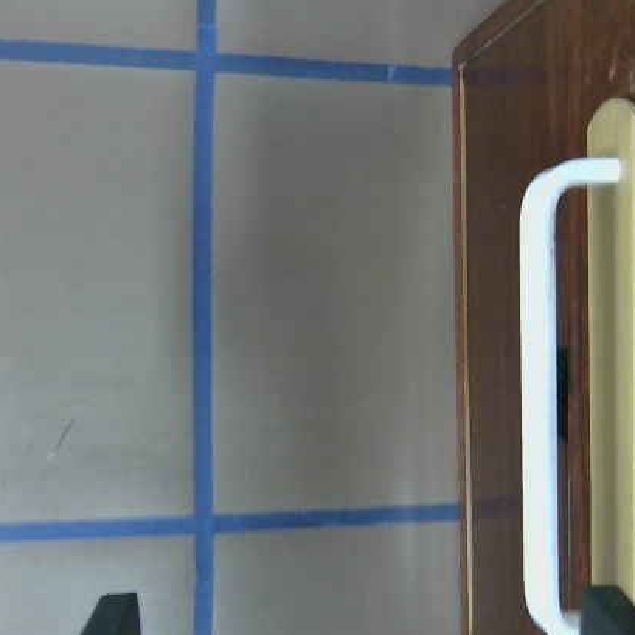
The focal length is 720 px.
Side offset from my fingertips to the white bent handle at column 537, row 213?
Around 69 mm right.
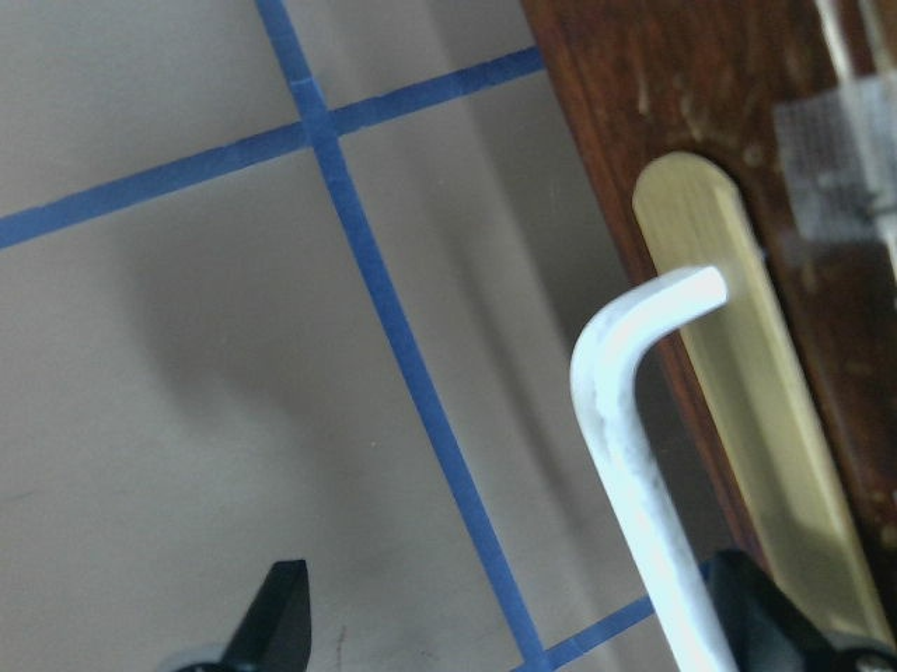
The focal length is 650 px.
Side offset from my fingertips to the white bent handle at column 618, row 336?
Around 22 mm right.
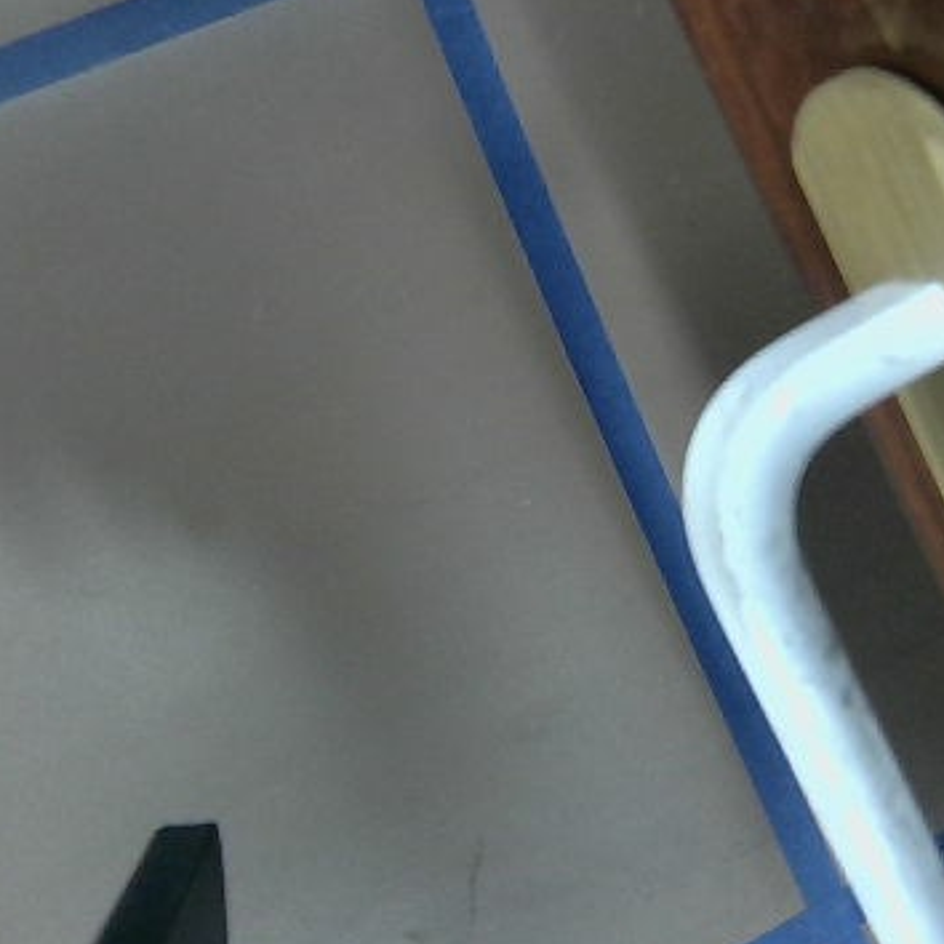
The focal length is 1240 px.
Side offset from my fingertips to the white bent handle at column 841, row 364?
Around 23 mm right.
